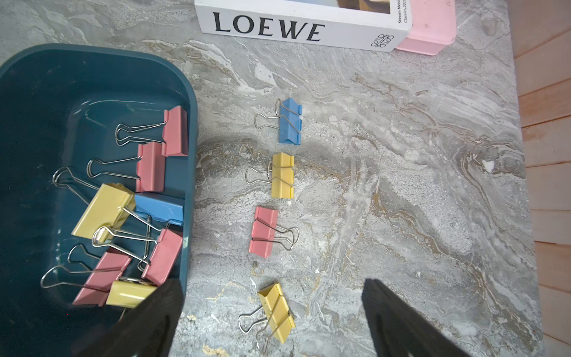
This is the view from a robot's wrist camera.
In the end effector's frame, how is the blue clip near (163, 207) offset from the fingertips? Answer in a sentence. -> The TCP reaches the blue clip near (163, 207) after a tool-frame translation of 121 mm to the left, 37 mm down and 116 mm forward.
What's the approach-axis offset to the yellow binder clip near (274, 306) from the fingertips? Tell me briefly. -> Estimated 76 mm.
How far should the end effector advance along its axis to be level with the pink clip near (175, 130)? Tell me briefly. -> Close to 159 mm.
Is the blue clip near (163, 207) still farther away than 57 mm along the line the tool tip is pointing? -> yes
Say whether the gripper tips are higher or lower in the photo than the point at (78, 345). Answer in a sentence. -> In the photo, the gripper tips appear higher than the point at (78, 345).
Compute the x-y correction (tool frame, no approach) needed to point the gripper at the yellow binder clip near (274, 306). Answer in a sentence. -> Move 1 mm to the left and 134 mm down to align with the yellow binder clip near (274, 306).
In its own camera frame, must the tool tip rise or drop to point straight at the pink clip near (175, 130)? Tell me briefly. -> Up.
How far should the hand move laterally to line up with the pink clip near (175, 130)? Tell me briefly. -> Just about 113 mm to the left.
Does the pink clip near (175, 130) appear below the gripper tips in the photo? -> No.
